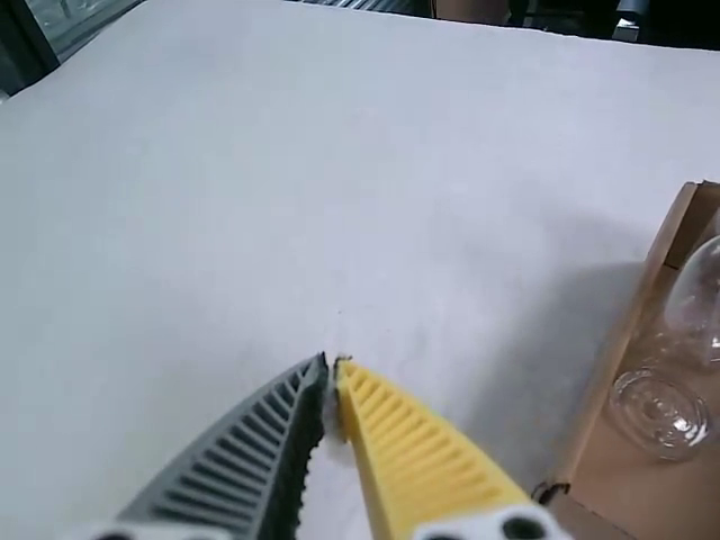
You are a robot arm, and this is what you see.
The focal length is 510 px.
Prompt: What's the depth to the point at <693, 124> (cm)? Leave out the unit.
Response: 32.3

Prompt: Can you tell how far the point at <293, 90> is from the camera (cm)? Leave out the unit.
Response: 38.3

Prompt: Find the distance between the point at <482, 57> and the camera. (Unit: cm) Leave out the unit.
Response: 38.6

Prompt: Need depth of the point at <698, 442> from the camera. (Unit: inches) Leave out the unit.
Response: 8.0

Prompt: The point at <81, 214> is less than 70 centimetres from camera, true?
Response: yes

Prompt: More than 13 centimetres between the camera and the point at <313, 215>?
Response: yes

